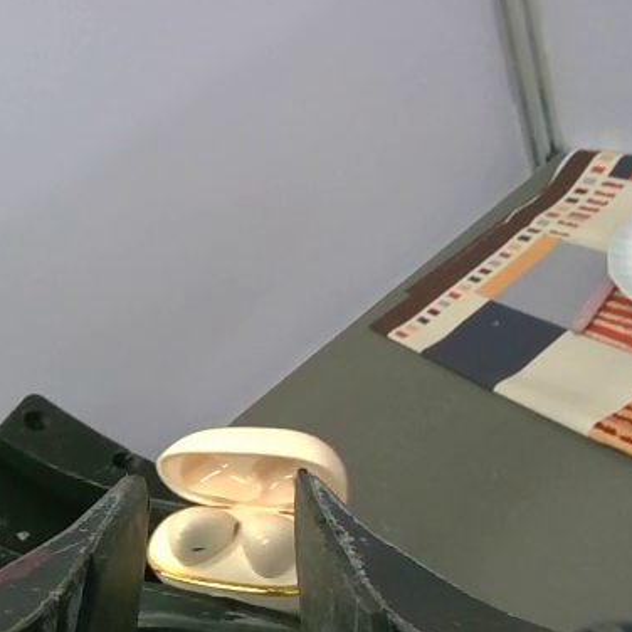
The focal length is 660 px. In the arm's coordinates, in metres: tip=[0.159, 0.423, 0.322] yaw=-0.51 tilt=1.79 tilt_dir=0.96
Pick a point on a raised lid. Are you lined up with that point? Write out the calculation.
Raised lid: pixel (242, 464)
Going straight down, the gripper lands at: (256, 540)
Gap right in the image ~ 0.001 m
Gap up in the image ~ 0.017 m
Image right, in the arm's axes = (cos(yaw), sin(yaw)) = (cos(-0.51), sin(-0.51)) = (0.873, -0.488)
Image up, in the arm's axes = (-sin(yaw), cos(yaw)) = (0.488, 0.873)
Move = gap right * image right + gap up * image up = 0.001 * (0.873, -0.488) + 0.017 * (0.488, 0.873) = (0.009, 0.014) m
Target = tip + move = (0.159, 0.423) + (0.009, 0.014) = (0.168, 0.437) m
Distance to move = sqrt(0.009**2 + 0.014**2) = 0.017 m
Lined up (within 0.02 m)? 0.017 < 0.02, so yes
